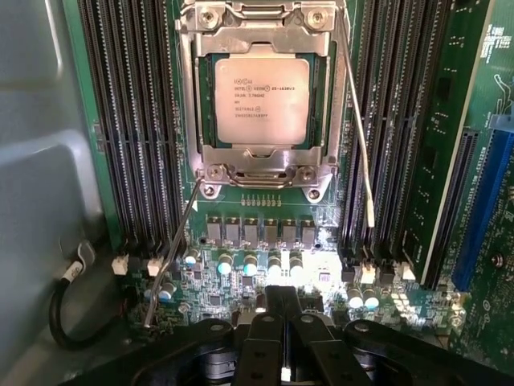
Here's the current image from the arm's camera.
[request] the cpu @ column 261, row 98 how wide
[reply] About 43 mm
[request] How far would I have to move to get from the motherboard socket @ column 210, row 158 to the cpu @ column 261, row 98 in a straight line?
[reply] About 38 mm
